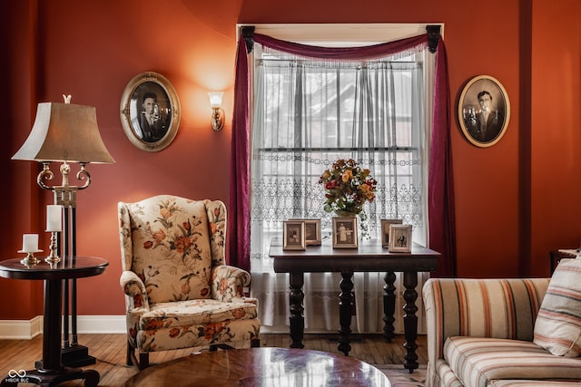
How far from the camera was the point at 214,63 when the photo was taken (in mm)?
4766

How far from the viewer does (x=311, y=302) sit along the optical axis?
474 centimetres

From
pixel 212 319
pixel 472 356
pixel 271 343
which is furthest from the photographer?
pixel 271 343

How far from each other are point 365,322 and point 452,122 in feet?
5.72

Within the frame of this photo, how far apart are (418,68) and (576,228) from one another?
176 cm

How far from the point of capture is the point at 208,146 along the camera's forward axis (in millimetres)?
4766

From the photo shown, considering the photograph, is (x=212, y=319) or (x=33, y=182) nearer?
(x=212, y=319)

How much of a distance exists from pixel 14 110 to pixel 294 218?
2327 millimetres

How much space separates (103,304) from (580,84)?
13.7ft

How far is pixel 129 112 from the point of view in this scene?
15.4 feet

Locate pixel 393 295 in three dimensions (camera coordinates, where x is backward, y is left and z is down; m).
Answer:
(-4.45, -0.77, 0.77)

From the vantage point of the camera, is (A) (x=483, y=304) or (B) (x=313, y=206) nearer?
(A) (x=483, y=304)

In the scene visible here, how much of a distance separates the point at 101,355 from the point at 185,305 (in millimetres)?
924

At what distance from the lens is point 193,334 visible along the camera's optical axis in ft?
11.3

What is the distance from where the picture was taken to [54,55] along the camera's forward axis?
15.5ft

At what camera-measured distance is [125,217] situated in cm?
392

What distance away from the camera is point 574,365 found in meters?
2.37

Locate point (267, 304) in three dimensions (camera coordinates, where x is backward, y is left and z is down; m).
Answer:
(-4.72, 0.18, 0.89)

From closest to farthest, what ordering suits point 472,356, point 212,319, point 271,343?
point 472,356, point 212,319, point 271,343

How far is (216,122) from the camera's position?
4.70m

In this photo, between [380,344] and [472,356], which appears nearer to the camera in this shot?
[472,356]

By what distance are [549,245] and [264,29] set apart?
2808mm

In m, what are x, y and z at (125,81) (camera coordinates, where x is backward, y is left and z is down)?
(-4.75, 1.32, -0.90)
